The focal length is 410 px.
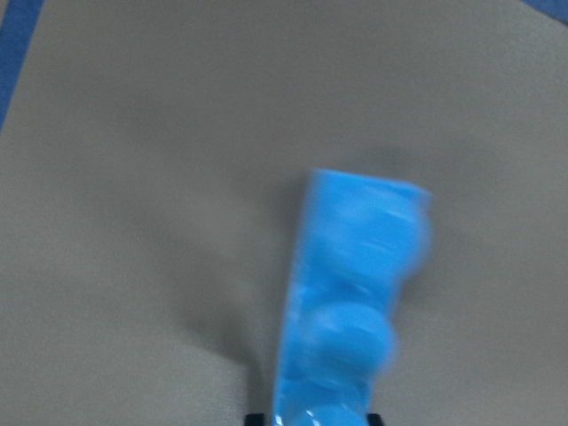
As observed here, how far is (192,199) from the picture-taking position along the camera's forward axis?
0.148 m

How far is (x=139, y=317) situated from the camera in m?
0.155

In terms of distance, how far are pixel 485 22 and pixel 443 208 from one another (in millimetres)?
65

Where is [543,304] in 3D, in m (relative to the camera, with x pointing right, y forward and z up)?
(0.101, 0.160, -0.035)

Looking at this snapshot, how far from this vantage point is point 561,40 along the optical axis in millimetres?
142

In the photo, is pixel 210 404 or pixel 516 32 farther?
pixel 210 404

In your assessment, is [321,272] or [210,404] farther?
[210,404]

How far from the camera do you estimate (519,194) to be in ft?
0.498

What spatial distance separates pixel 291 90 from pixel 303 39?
1.7 centimetres

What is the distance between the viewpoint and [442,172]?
0.490 ft

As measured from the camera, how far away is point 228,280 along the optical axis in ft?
0.505

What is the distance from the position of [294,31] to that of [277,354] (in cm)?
11.7

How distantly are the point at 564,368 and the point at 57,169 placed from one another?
0.209 m

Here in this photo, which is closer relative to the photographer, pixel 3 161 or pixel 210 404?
pixel 3 161

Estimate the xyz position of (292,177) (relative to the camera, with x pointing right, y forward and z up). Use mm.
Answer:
(3, 148, 14)

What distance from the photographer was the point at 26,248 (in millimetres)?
149

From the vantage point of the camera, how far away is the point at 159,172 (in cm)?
14.5

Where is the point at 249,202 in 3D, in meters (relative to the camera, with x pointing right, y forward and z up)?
(-0.012, 0.149, 0.005)

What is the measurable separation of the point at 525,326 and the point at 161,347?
14.2 centimetres

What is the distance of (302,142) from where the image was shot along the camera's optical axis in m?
0.145
